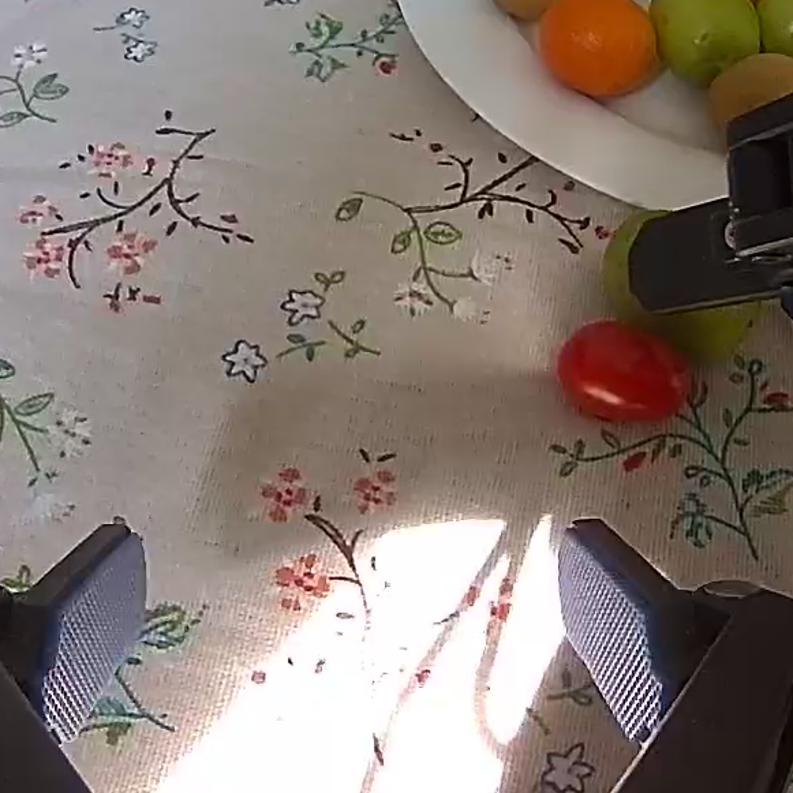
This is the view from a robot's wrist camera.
To get to the spot where the cloth located at column 77, row 190 is, the green fruit located at column 706, row 18 should go, by the camera's axes, 15.9 centimeters left, 4.5 centimeters down and 0.4 centimeters forward.
the on-screen vertical direction for getting the tomato located at column 623, row 376 to the cloth located at column 77, row 190 is up
Considering only the image's vertical axis, the way the plate located at column 644, row 148 lies from the green fruit located at column 706, row 18 is down.
With respect to the plate located at column 644, row 148, the cloth located at column 77, row 190 is positioned to the left in the frame.
